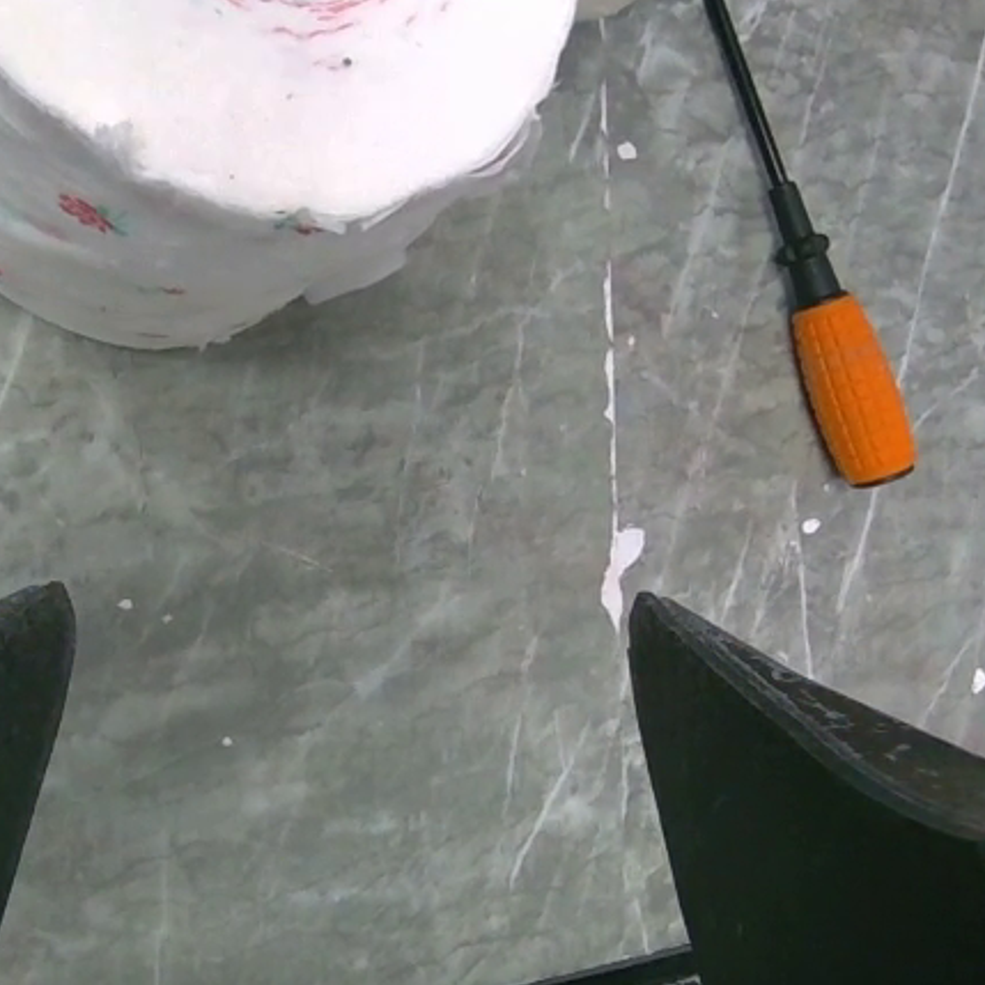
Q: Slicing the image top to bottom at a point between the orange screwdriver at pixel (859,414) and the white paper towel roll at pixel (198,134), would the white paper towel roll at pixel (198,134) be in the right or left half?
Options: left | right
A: left
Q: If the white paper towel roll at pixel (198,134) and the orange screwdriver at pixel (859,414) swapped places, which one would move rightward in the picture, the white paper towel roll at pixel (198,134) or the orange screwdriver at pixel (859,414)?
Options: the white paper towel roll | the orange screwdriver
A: the white paper towel roll
